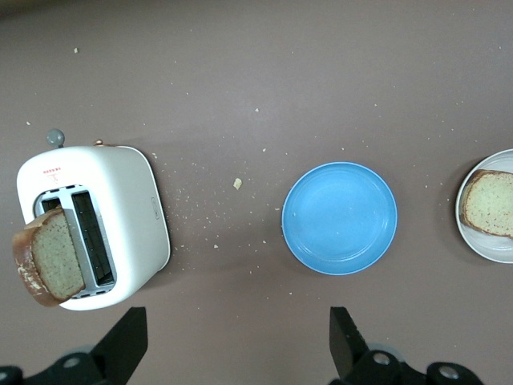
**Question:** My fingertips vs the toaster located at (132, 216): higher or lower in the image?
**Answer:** lower

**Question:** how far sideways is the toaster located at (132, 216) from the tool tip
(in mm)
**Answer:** left by 167

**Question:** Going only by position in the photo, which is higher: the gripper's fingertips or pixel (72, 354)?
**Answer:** the gripper's fingertips

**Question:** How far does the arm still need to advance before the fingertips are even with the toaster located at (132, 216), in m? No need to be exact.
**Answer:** 0.27

